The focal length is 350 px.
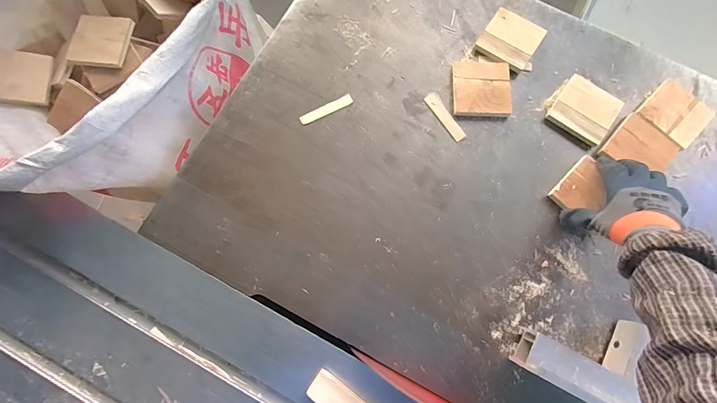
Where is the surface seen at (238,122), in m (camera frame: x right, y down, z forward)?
(-0.188, -0.124, 0.546)

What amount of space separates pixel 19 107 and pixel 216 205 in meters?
0.395

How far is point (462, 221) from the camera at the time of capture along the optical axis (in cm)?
51.6

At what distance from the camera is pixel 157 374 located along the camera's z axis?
475 mm

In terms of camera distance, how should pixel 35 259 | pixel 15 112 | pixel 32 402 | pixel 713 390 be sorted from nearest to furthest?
pixel 713 390 < pixel 32 402 < pixel 35 259 < pixel 15 112

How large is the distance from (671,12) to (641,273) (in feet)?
1.791

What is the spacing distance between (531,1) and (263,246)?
0.614 meters

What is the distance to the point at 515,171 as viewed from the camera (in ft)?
1.743

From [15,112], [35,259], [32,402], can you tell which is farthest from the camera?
[15,112]

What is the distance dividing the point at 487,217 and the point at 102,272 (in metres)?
0.575

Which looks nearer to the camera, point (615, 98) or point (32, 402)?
point (32, 402)

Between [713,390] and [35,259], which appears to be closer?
[713,390]

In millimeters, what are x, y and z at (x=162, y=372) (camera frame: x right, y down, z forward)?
(-265, 232, 476)

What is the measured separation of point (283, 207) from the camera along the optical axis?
20.61 inches

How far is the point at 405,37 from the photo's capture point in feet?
1.926

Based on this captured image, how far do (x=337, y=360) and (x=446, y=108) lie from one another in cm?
41.3

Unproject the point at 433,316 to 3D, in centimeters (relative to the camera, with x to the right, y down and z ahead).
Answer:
(10.6, 16.2, 48.8)

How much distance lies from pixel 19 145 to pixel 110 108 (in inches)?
9.38

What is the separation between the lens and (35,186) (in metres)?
0.445

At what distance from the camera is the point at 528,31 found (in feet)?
1.870

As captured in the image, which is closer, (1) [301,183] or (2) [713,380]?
(2) [713,380]

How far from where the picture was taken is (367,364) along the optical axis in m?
0.476

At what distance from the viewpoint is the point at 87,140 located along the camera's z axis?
1.466ft
